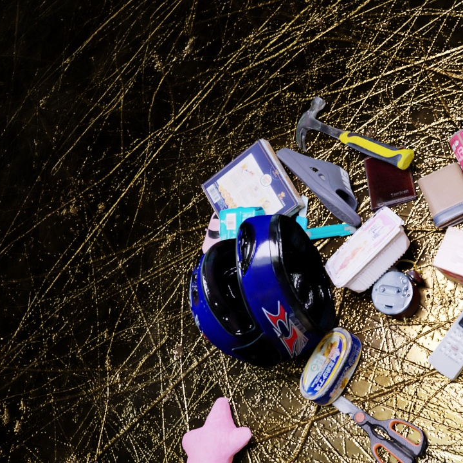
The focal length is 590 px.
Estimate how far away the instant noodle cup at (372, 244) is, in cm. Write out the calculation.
Opposite edges: (335, 286), (402, 220)
Actual size across the line of sight ≈ 18.0 cm
Size in pixels = sqrt((402 - 335)^2 + (286 - 220)^2) = 94 px
Distance = focal length * actual size / size in pixels = 590 * 18.0 / 94 = 113.0 cm
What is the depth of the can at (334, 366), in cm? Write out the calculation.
Opposite edges: (350, 333), (311, 401)
Actual size across the line of sight ≈ 14.8 cm
Size in pixels = sqrt((350 - 311)^2 + (401 - 333)^2) = 78 px
Distance = focal length * actual size / size in pixels = 590 * 14.8 / 78 = 111.9 cm
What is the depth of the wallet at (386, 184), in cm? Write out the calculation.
Opposite edges: (366, 157), (375, 211)
Actual size across the line of sight ≈ 11.1 cm
Size in pixels = sqrt((375 - 366)^2 + (211 - 157)^2) = 55 px
Distance = focal length * actual size / size in pixels = 590 * 11.1 / 55 = 119.1 cm
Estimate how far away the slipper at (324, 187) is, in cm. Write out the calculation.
Opposite edges: (283, 148), (359, 226)
Actual size across the line of sight ≈ 22.9 cm
Size in pixels = sqrt((359 - 283)^2 + (226 - 148)^2) = 109 px
Distance = focal length * actual size / size in pixels = 590 * 22.9 / 109 = 124.0 cm
